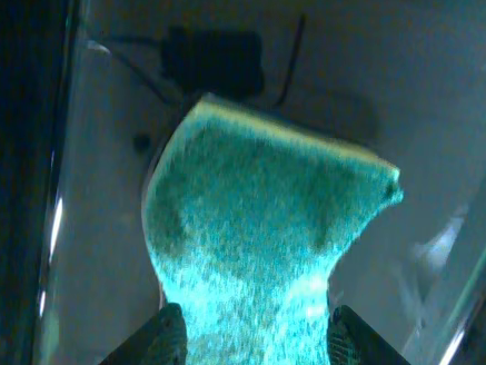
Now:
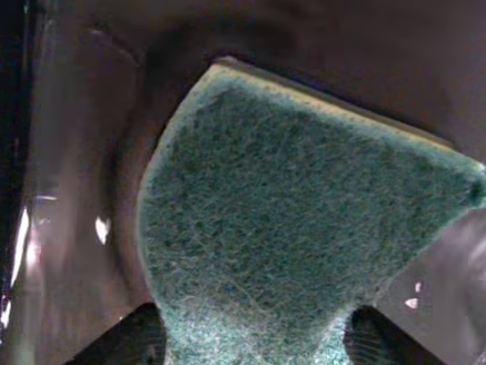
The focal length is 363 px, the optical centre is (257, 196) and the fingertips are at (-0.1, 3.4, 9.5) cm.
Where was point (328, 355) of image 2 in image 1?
[289, 316]
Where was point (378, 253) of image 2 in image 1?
[322, 238]
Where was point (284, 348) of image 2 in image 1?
[253, 307]
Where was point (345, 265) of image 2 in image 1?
[296, 247]
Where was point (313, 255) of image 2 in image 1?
[271, 240]
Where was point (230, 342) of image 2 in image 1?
[214, 304]
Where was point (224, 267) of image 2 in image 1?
[208, 249]
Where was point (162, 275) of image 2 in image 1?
[163, 255]
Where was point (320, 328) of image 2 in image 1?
[281, 293]
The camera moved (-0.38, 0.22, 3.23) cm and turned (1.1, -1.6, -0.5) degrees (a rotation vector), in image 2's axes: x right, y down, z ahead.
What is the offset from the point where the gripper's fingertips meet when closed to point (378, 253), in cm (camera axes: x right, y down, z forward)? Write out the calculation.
Same point in image 1: (322, 238)
Lens distortion: small
Corrected for the turn = (322, 238) rotated by (-1.1, 1.6, 0.5) degrees = (332, 246)
Parallax in x = 332 - 378 = -46 px
Pixels from centre = 332 - 257 = 75 px
Depth = (focal length * move right - pixels from centre * move ahead) / parallax = (363 * (-0.38) - 75 * 3.23) / (-46) = (-137.94 - 242.25) / (-46) = -380.19 / (-46) = 8.3 cm
Right of the camera = (x - centre x) * depth / focal length = (378 - 257) * 8.3 / 363 = 2.8 cm
Down from the camera = (y - centre y) * depth / focal length = (253 - 196) * 8.3 / 363 = 1.3 cm
Offset = (right, down, depth) - fingertips = (2.8, 1.3, 8.3) - (-0.1, 3.4, 9.5) = (2.9, -2.1, -1.2) cm
Would closing now pinch that exact spot? no
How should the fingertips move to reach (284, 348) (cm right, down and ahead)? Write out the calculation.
Same point in image 1: (253, 307)
Lens distortion: small
Corrected for the turn = (253, 307) rotated by (-1.1, 1.6, 0.5) degrees = (262, 315)
Parallax in y = 315 - 348 = -33 px
Pixels from centre = 315 - 196 = 119 px
Depth = (focal length * move down - pixels from centre * move ahead) / parallax = (363 * 0.22 - 119 * 3.23) / (-33) = (79.86 - 384.37) / (-33) = -304.51 / (-33) = 9.2 cm
Right of the camera = (x - centre x) * depth / focal length = (284 - 257) * 9.2 / 363 = 0.7 cm
Down from the camera = (y - centre y) * depth / focal length = (348 - 196) * 9.2 / 363 = 3.9 cm
Offset = (right, down, depth) - fingertips = (0.7, 3.9, 9.2) - (-0.1, 3.4, 9.5) = (0.8, 0.5, -0.3) cm
Would closing now pinch that exact spot? yes
